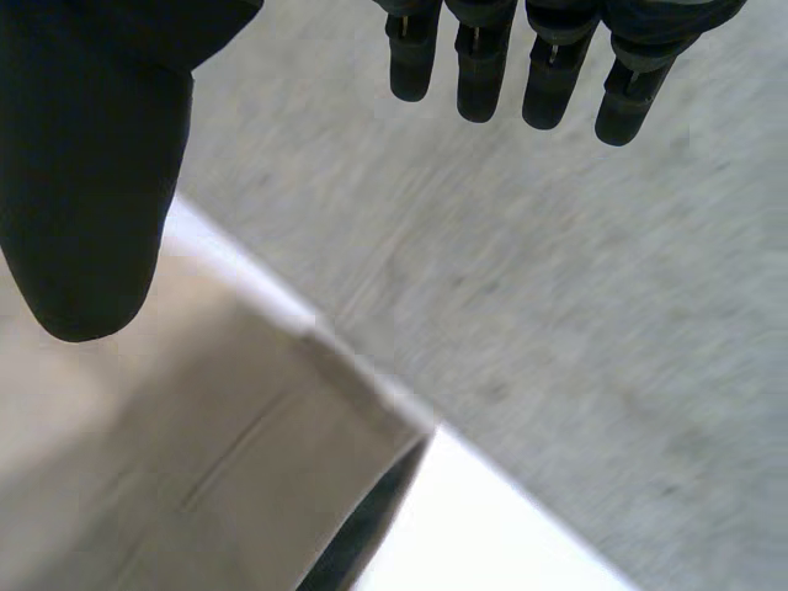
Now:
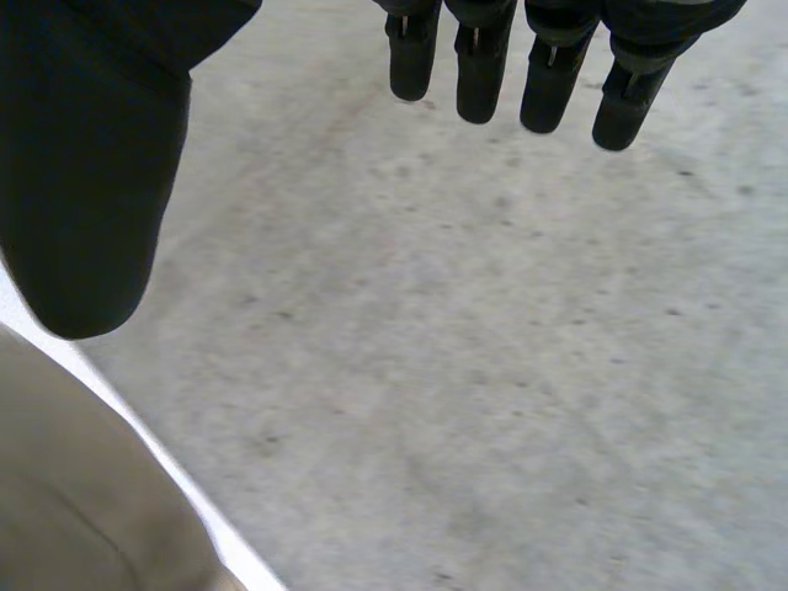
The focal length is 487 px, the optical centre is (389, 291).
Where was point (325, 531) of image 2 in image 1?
[558, 455]
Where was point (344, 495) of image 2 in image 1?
[569, 427]
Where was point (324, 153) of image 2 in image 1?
[499, 142]
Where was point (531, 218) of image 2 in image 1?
[716, 154]
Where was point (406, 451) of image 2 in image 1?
[619, 387]
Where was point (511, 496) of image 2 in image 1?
[729, 419]
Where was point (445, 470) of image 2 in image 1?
[658, 400]
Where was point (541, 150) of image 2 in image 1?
[718, 81]
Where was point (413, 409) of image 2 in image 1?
[619, 351]
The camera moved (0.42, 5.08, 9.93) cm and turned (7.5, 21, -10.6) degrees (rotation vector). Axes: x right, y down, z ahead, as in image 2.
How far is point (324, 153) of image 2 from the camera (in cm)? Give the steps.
In image 1: (499, 142)
Lens distortion: small
With the camera's turn undone = (499, 142) rotated by (-7.5, -21, 10.6) degrees = (337, 217)
Disparity in y = 217 - 153 = 64 px
Pixels from centre = 217 - 291 = -74 px
Depth = (focal length * move down - pixels from centre * move ahead) / disparity = (487 * 5.08 - (-74) * 9.93) / 64 = (2473.96 - (-734.82)) / 64 = 3208.78 / 64 = 50.1 cm
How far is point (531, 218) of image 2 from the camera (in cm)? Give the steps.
In image 1: (716, 154)
Lens distortion: small
With the camera's turn undone = (716, 154) rotated by (-7.5, -21, 10.6) degrees = (508, 273)
Disparity in y = 273 - 218 = 55 px
Pixels from centre = 273 - 291 = -18 px
Depth = (focal length * move down - pixels from centre * move ahead) / disparity = (487 * 5.08 - (-18) * 9.93) / 55 = (2473.96 - (-178.74)) / 55 = 2652.7 / 55 = 48.2 cm
